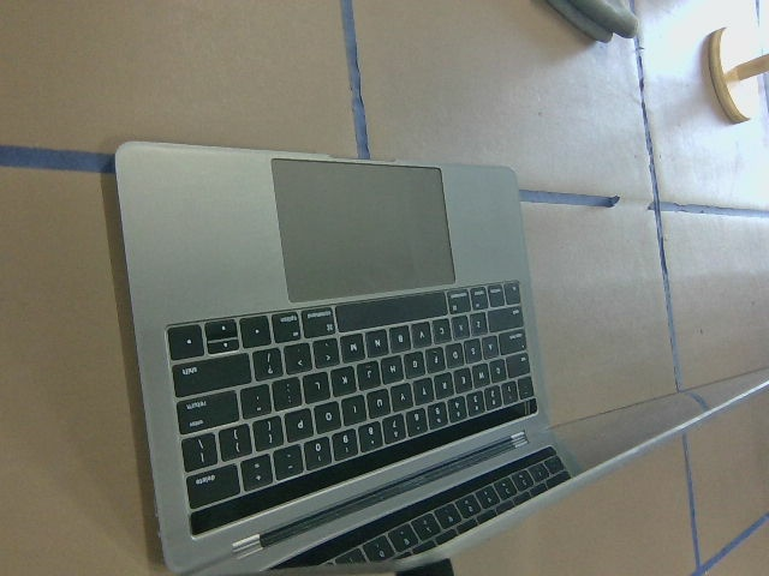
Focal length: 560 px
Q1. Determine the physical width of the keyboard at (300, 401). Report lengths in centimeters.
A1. around 10.5 cm

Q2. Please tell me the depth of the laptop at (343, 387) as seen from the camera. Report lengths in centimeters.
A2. around 33.9 cm

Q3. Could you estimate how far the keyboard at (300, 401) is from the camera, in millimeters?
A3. around 321 mm

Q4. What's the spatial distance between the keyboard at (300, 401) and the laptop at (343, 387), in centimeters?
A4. around 2.9 cm

